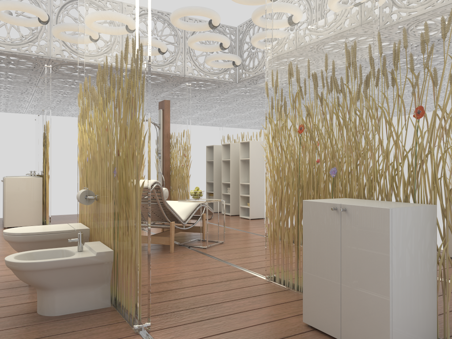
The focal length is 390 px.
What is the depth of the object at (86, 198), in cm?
301.2
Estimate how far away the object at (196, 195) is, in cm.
478.3
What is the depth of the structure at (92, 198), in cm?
300.9
